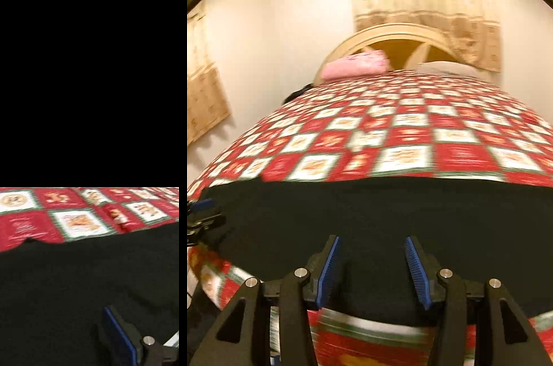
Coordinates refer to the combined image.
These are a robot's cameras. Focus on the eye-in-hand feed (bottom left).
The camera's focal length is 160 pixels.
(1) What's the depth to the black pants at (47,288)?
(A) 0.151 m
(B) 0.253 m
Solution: A
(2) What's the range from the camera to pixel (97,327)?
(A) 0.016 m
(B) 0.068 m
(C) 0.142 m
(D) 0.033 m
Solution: C
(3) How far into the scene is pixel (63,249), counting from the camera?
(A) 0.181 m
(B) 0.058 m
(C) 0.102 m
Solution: A
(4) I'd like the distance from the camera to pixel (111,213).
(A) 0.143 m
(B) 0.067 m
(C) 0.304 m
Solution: C
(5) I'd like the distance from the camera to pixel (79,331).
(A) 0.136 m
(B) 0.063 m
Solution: A
